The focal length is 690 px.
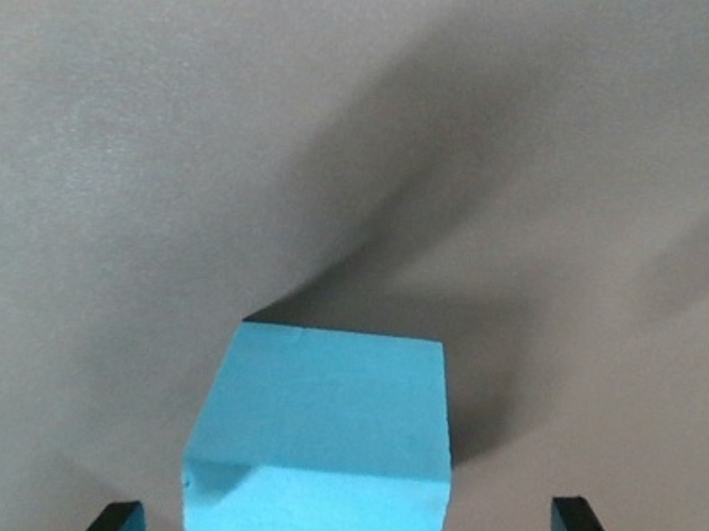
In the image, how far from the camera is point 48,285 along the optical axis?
20.9 cm

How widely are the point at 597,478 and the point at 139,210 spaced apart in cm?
17.0

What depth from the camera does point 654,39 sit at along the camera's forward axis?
0.162 metres

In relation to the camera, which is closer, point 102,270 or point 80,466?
point 102,270

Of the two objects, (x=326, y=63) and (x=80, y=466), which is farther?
(x=80, y=466)

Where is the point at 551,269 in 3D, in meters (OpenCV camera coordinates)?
(0.056, 0.001, 0.193)

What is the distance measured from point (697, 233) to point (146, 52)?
15.4cm

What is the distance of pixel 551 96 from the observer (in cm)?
17.0

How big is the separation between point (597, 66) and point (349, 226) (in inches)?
3.03

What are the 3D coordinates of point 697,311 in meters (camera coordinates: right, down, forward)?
(0.101, 0.014, 0.195)

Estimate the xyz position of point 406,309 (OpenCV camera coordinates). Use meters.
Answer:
(0.015, 0.013, 0.203)

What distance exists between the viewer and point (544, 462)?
226mm

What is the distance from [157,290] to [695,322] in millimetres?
159

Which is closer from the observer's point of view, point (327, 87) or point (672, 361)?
point (327, 87)

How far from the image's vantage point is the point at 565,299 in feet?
0.646

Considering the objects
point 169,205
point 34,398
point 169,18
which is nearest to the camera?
point 169,18

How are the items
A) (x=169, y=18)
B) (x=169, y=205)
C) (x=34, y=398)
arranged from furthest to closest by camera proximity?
(x=34, y=398), (x=169, y=205), (x=169, y=18)

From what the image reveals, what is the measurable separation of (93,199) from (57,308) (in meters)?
0.040

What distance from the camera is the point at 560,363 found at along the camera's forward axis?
0.207 meters

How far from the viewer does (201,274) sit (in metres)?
0.203

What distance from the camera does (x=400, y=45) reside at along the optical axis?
0.168 metres

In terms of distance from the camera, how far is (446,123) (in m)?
0.176

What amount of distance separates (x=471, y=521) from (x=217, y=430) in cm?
11.5
